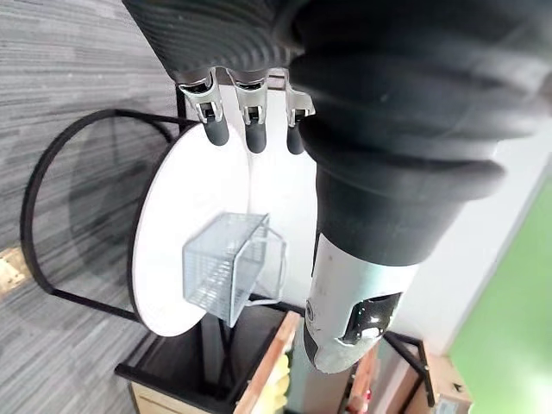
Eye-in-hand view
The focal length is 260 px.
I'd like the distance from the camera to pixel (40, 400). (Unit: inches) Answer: 31.7 in
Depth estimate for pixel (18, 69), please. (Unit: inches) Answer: 22.8 in
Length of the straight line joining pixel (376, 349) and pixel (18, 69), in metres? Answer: 1.672 m
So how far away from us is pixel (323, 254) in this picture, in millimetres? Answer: 96 mm
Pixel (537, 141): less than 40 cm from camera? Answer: no
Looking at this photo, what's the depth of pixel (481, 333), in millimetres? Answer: 1199 mm
